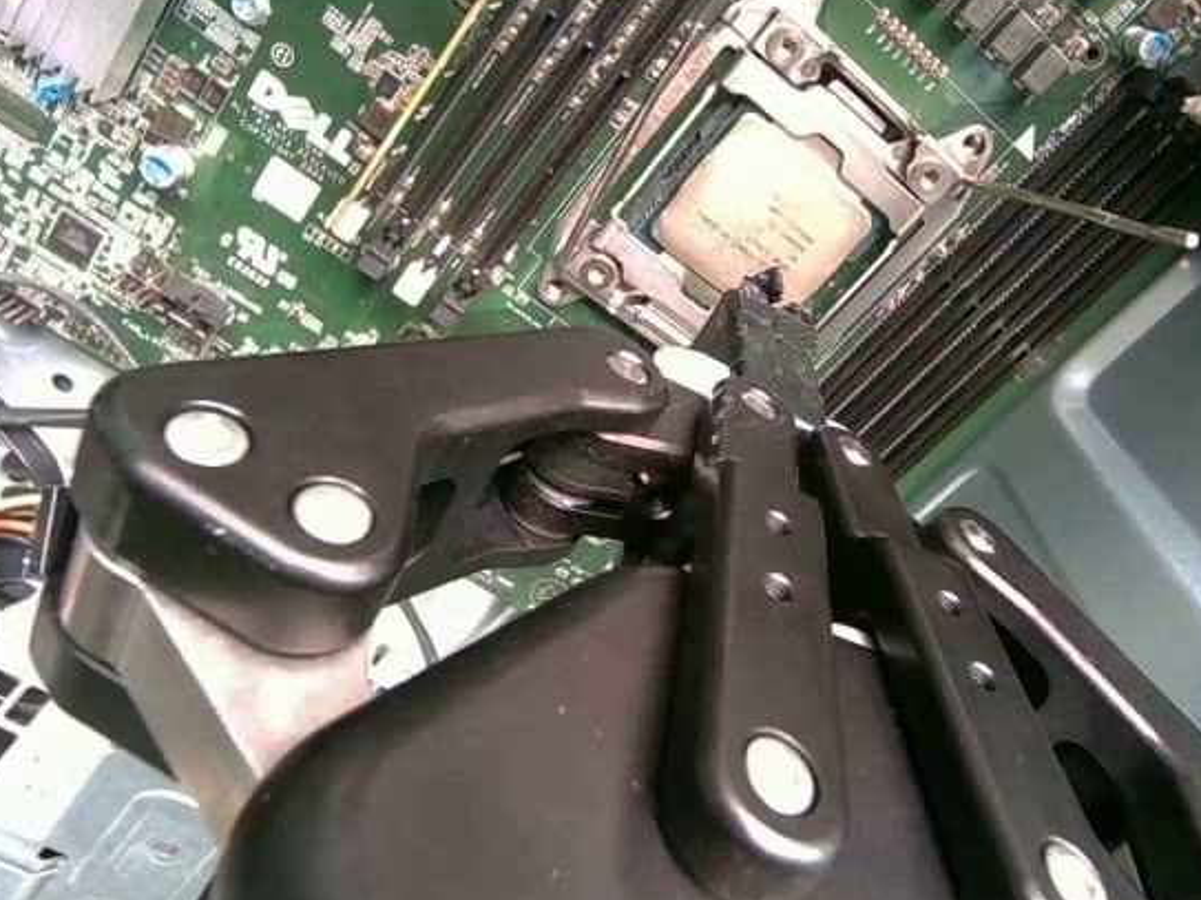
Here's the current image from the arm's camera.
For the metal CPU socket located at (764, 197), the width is 0.042 meters.
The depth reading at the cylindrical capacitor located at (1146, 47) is 0.194 meters.
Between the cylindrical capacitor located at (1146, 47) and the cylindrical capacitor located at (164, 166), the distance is 0.227 meters.
